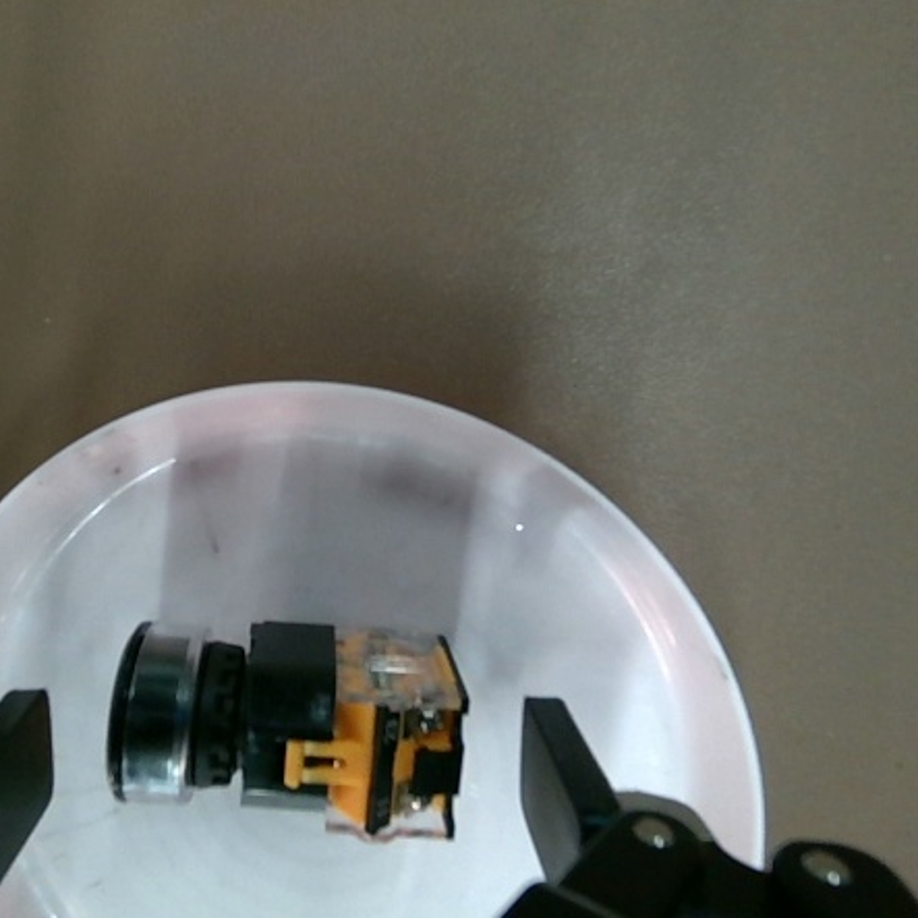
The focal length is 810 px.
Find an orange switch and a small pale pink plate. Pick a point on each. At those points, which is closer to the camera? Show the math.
Orange switch: at (293, 732), depth ≈ 14.7 cm
Small pale pink plate: at (52, 546), depth ≈ 18.1 cm
Depths: 14.7 < 18.1
Closer to the camera: orange switch
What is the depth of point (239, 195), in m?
0.174
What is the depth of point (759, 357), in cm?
16.5
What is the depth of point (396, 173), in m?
0.170
